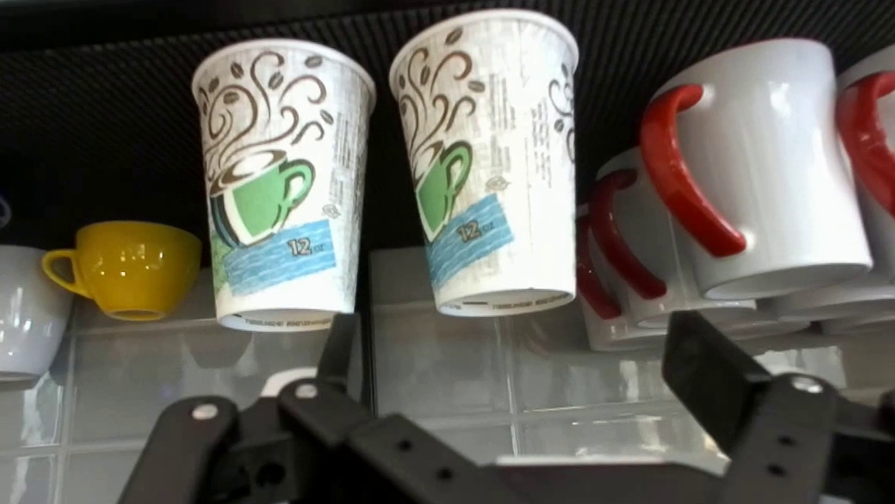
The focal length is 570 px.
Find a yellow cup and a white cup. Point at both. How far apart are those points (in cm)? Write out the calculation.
Yellow cup: pixel (135, 258), depth ≈ 42.8 cm
White cup: pixel (751, 178), depth ≈ 25.8 cm
Gap in the image plane ≈ 36.3 cm
Depth gap = 42.8 − 25.8 = 17.0 cm
Straight-line distance = √(gap in the image plane² + depth gap²) = √(36.3² + 17.0²) = 40.1 cm
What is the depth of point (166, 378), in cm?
51.2
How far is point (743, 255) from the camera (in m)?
0.257
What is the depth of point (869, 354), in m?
0.480
